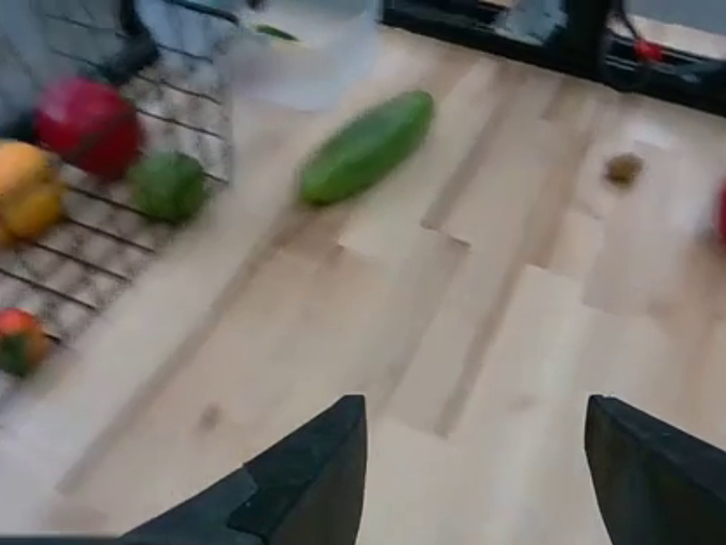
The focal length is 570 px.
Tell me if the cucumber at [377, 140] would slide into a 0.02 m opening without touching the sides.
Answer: no
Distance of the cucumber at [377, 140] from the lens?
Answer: roughly 0.437 m
